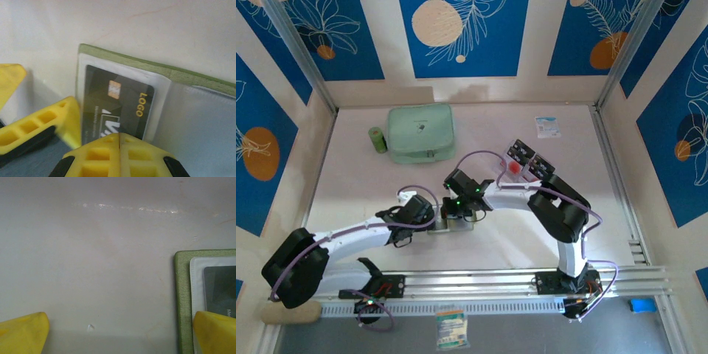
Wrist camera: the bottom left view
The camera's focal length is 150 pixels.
the black card seen at (221, 287) depth estimate = 3.8 inches
estimated 3D distance, the black card seen at (221, 287) to pixel (102, 184) = 4.5 inches
3D distance between pixel (153, 204) and pixel (105, 294) = 3.0 inches
pixel (95, 279) depth value = 4.2 inches
pixel (156, 308) distance to camera = 4.1 inches
pixel (102, 184) range from camera = 4.4 inches
pixel (85, 218) depth from viewpoint = 4.3 inches
viewer distance to pixel (105, 294) = 4.1 inches
